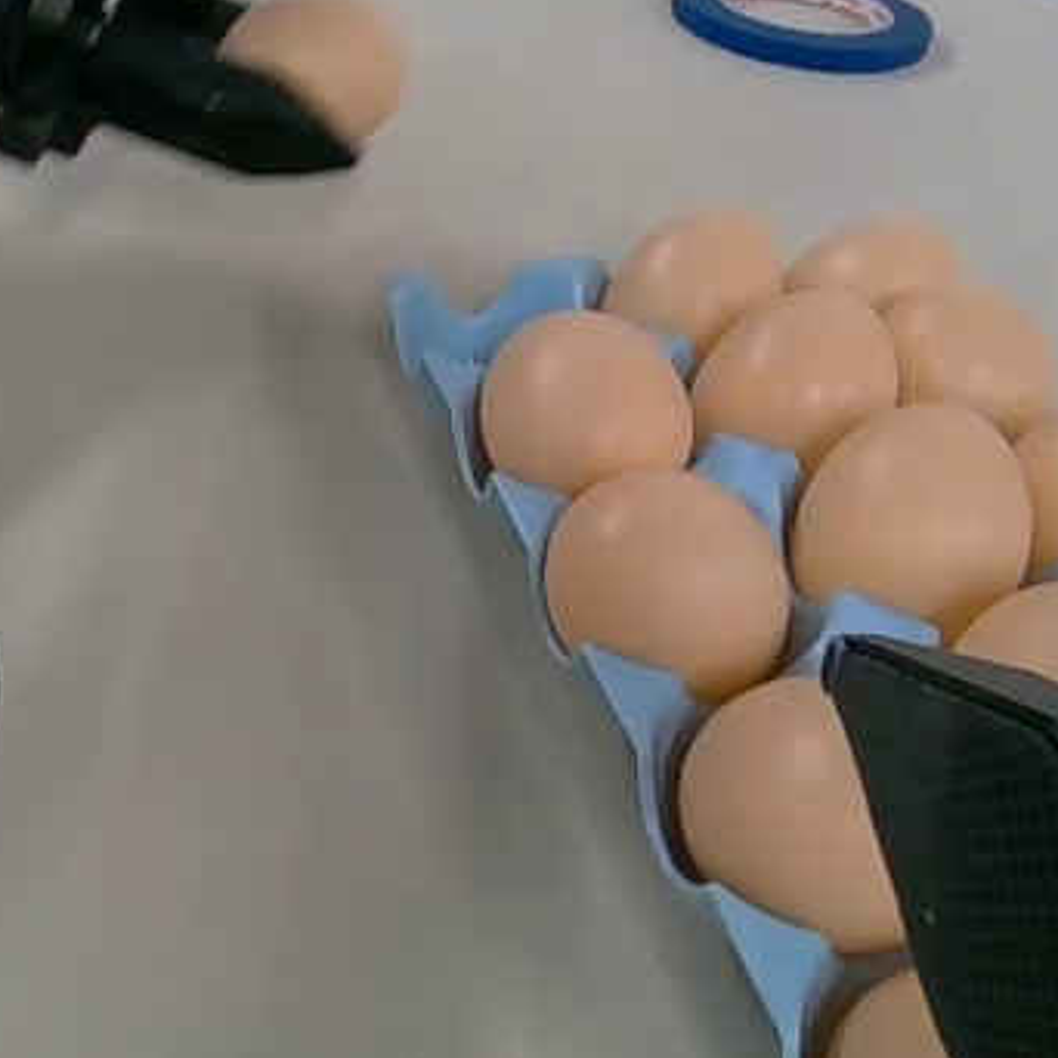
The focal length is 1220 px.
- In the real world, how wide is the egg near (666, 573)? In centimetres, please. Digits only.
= 4.2
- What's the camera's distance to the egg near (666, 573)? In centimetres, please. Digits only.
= 20.4
